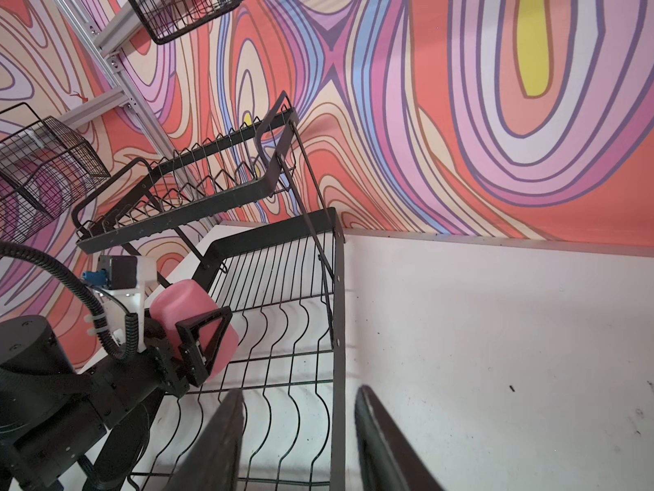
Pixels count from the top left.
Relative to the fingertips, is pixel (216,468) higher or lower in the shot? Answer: Pixel (216,468) is lower in the shot.
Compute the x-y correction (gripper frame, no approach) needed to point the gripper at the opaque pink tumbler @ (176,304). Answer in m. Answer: Move 0.131 metres to the left and 0.111 metres down.
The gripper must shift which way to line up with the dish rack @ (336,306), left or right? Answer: It's right for the dish rack @ (336,306).
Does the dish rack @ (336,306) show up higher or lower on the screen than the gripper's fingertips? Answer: In the image, the dish rack @ (336,306) appears higher than the gripper's fingertips.
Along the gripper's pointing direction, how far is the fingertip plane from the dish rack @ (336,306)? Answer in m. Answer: Approximately 0.219 metres.
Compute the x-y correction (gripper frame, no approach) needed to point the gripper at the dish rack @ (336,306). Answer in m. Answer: Aligning the claw with the dish rack @ (336,306) in gripper coordinates takes 0.057 metres to the right and 0.137 metres down.
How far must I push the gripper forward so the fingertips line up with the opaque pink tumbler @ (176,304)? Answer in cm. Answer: The opaque pink tumbler @ (176,304): 19.3 centimetres.
